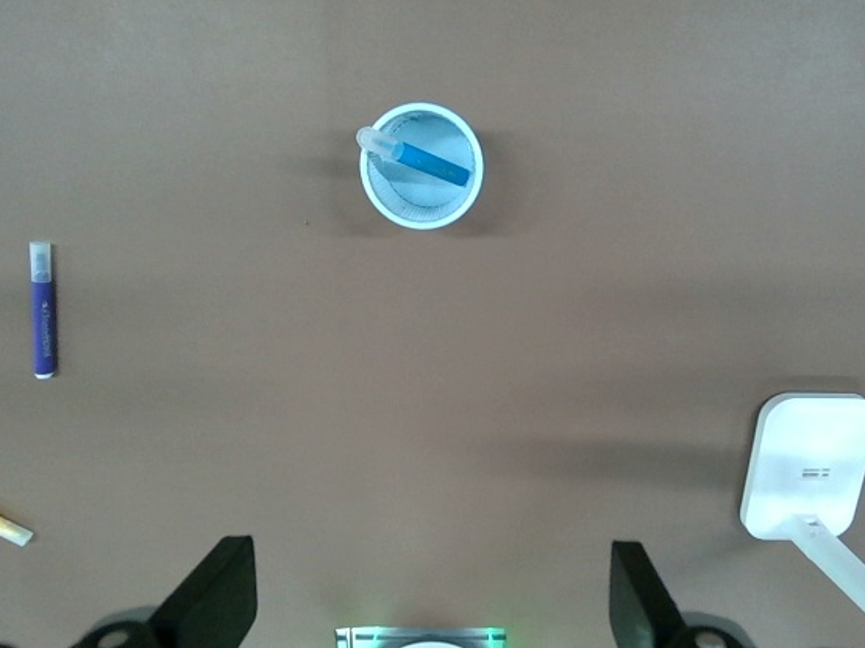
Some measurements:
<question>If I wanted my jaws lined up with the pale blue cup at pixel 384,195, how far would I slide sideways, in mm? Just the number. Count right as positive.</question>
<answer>-61</answer>
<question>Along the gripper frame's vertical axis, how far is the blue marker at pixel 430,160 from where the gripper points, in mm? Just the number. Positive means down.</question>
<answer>-161</answer>
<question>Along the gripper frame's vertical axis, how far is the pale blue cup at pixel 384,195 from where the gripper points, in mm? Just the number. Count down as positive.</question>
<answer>-133</answer>
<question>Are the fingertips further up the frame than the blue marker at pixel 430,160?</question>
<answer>no</answer>
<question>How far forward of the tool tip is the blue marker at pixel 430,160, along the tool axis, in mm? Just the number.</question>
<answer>336</answer>
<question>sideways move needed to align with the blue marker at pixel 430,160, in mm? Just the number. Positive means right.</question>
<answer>-24</answer>
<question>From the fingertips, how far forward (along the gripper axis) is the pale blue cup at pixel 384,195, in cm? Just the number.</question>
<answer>33.6</answer>
